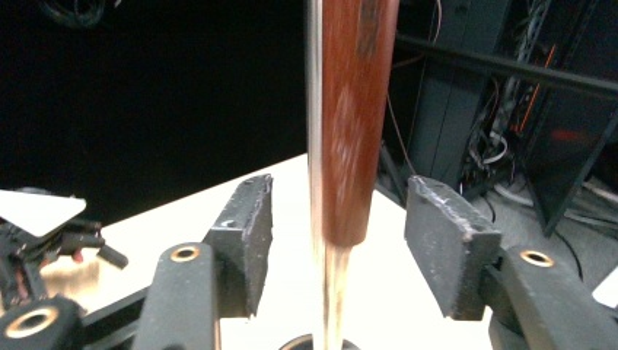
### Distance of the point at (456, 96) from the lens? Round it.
about 124 centimeters

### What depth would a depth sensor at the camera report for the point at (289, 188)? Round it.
about 61 centimeters

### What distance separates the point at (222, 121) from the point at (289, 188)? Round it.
about 66 centimeters

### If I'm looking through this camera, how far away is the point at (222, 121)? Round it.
about 117 centimeters

